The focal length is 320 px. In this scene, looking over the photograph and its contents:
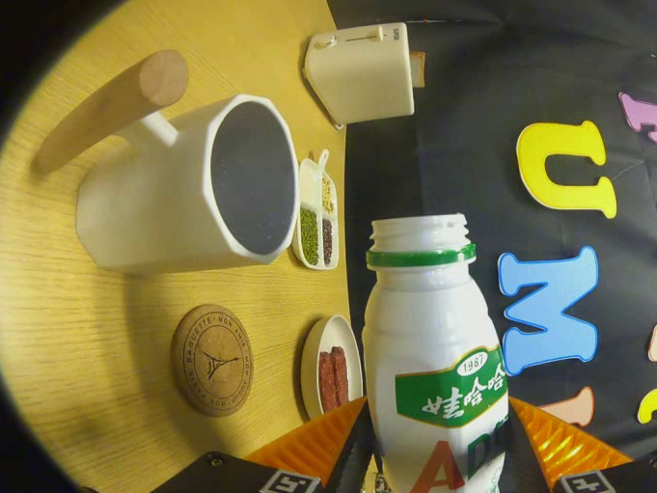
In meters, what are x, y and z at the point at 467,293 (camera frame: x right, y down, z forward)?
(0.043, 0.017, 0.091)

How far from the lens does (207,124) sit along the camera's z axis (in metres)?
0.110

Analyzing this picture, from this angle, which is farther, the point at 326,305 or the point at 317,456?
the point at 326,305

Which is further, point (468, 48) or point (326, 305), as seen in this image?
point (468, 48)

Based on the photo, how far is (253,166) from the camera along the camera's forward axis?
16.7 centimetres

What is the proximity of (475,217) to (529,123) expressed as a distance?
314mm

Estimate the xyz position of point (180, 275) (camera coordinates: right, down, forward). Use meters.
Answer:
(-0.108, 0.019, 0.208)

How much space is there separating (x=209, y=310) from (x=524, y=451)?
0.727 feet

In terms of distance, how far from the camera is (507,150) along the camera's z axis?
61.5 centimetres

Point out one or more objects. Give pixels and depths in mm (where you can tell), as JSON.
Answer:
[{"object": "white cup", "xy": [195, 184], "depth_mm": 109}, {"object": "cream toaster", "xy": [360, 73], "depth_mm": 401}, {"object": "white plastic bottle", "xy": [435, 343], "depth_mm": 85}, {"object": "wooden handle", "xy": [108, 108]}, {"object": "wooden table", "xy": [88, 324]}, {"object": "round cork coaster", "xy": [211, 360], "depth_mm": 211}]

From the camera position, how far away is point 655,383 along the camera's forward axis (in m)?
0.437

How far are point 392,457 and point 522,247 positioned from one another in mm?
651

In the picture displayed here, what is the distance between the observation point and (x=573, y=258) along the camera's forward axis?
21.88 inches

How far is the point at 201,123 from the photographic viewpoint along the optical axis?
0.367ft

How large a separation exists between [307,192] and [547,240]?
1.747 ft

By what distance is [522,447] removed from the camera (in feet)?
0.232

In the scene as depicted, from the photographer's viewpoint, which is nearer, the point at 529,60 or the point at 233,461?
the point at 233,461

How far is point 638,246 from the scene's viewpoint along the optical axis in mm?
496
